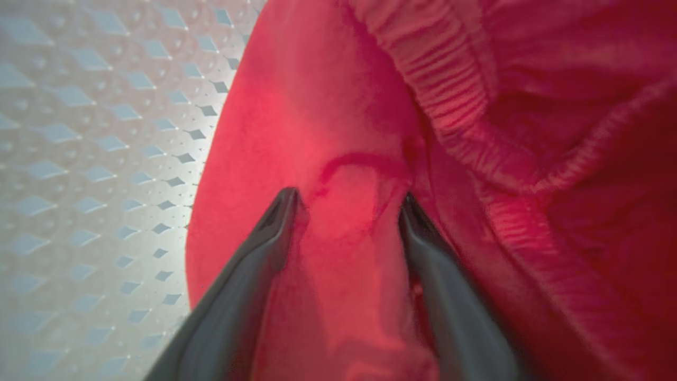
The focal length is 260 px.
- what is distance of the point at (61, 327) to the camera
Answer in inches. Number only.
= 7.9
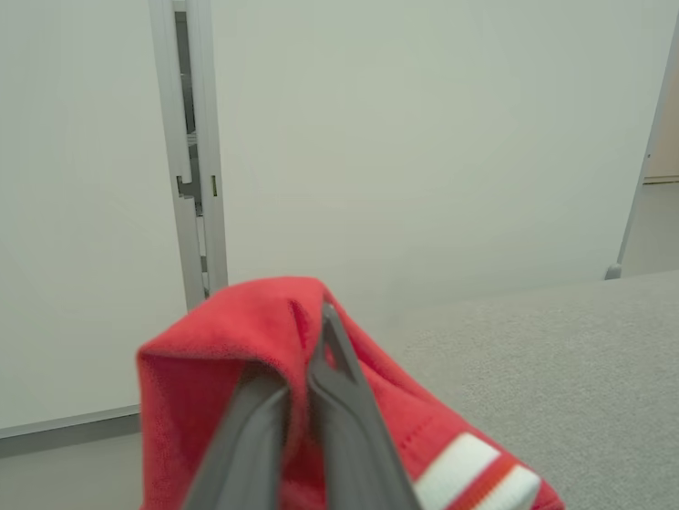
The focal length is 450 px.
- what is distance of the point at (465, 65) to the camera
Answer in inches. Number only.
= 32.6
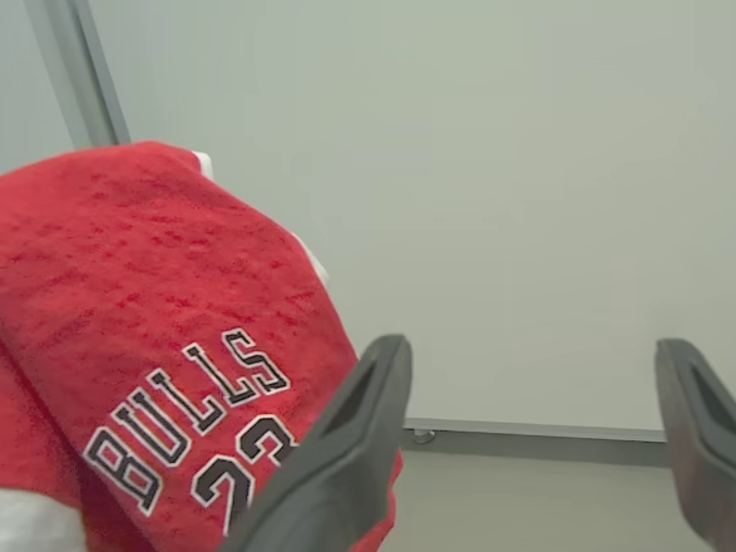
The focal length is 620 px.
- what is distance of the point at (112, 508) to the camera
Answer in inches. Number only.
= 7.9
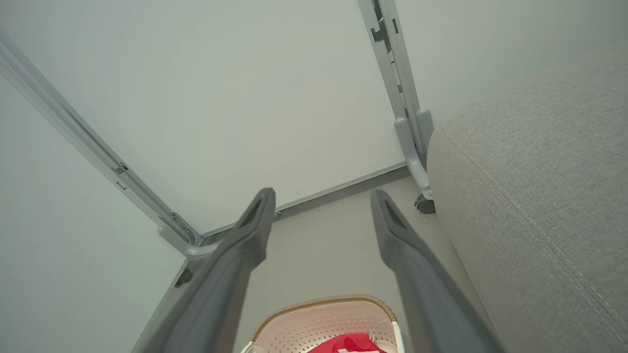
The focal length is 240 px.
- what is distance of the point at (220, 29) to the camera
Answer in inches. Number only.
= 25.1
